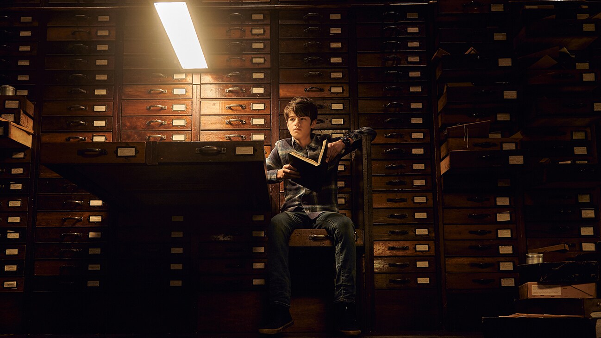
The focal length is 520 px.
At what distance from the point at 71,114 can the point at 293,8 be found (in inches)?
74.5

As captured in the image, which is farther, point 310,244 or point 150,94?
point 150,94

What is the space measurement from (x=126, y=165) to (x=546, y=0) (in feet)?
11.3

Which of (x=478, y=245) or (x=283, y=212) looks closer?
(x=283, y=212)

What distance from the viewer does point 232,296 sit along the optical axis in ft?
11.8

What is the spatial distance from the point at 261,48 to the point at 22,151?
6.34 feet

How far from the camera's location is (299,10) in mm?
4117

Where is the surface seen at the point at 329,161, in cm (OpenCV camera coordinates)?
(16, -4, 285)

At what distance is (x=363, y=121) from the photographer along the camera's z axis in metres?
3.94

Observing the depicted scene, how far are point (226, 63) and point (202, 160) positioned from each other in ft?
6.02

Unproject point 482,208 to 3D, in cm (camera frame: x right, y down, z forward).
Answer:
(134, 29, 382)

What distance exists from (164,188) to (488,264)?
2.30m

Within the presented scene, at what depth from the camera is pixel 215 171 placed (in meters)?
2.60

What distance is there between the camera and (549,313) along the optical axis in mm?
3133

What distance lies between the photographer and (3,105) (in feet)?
12.1

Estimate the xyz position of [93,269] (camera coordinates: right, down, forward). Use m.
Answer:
(-1.46, 0.71, 3.66)

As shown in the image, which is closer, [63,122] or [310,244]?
[310,244]

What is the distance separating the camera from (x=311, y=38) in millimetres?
4082

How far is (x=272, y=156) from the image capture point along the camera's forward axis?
10.6 feet

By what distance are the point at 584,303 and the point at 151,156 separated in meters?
2.51

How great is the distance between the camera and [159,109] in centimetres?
395
